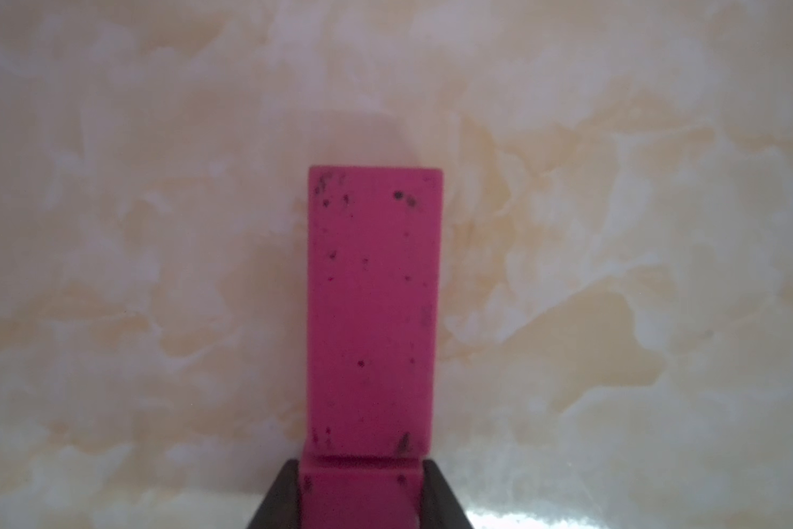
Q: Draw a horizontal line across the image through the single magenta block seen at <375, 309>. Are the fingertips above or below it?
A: Below
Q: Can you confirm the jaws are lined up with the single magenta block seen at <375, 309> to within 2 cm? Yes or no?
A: No
